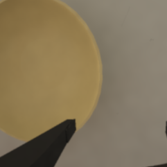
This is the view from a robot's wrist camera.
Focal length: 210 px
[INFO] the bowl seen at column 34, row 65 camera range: 12 in
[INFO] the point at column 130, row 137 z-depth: 12 in
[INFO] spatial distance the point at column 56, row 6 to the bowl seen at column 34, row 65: 4 in
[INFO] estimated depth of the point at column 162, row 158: 12 in
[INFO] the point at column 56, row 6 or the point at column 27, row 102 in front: The point at column 56, row 6
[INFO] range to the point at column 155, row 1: 10 in
